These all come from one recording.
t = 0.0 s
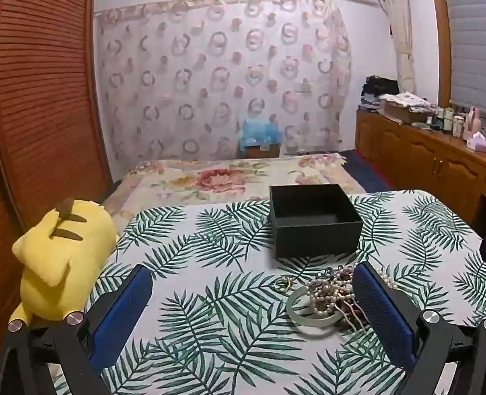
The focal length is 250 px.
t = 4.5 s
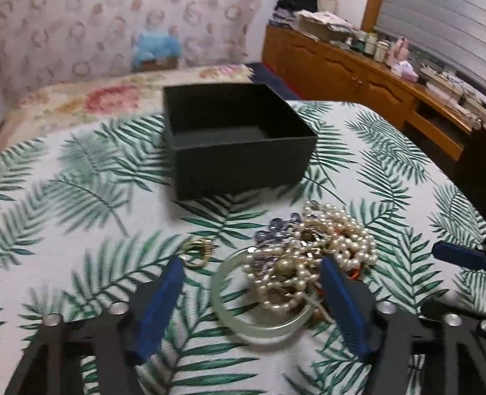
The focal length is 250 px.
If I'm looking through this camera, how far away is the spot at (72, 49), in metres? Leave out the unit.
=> 1.29
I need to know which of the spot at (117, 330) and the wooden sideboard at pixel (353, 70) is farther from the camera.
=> wooden sideboard at pixel (353, 70)
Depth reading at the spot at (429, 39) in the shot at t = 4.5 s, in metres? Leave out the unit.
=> 1.07
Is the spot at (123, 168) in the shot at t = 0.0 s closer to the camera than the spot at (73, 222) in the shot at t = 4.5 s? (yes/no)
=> No.
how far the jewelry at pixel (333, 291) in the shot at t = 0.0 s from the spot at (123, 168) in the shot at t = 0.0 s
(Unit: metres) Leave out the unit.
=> 2.39
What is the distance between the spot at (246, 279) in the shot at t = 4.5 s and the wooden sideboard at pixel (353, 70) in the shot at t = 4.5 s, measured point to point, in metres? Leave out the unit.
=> 1.56
